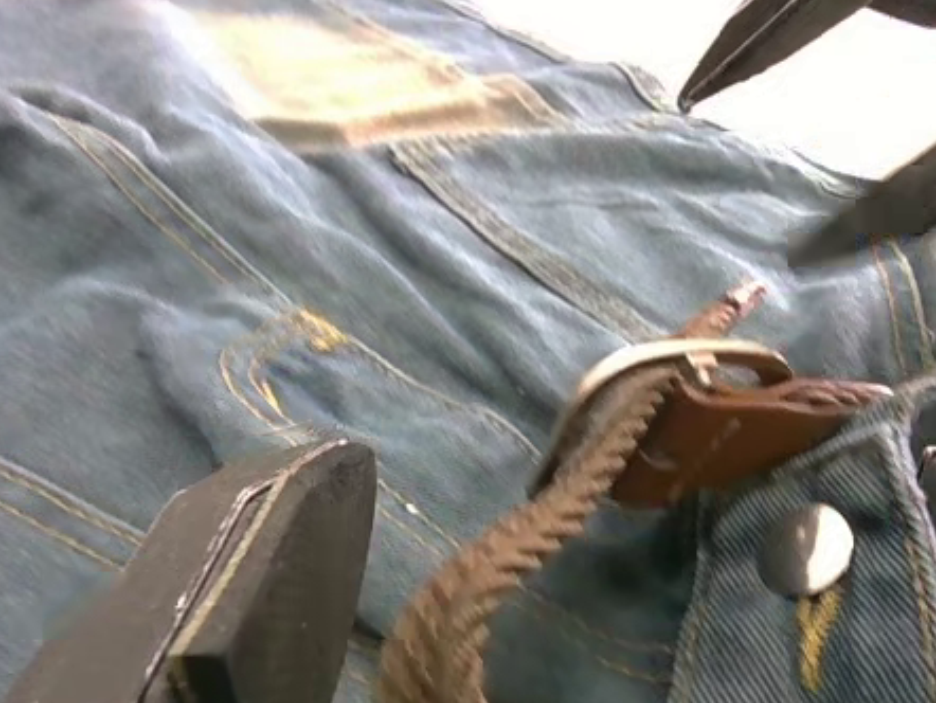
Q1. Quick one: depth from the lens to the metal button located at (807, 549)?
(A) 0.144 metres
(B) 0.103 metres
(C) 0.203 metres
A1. (A)

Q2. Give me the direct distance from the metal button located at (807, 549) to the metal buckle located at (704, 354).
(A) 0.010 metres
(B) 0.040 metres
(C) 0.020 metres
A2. (B)

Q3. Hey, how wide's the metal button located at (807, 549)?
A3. 0.018 metres

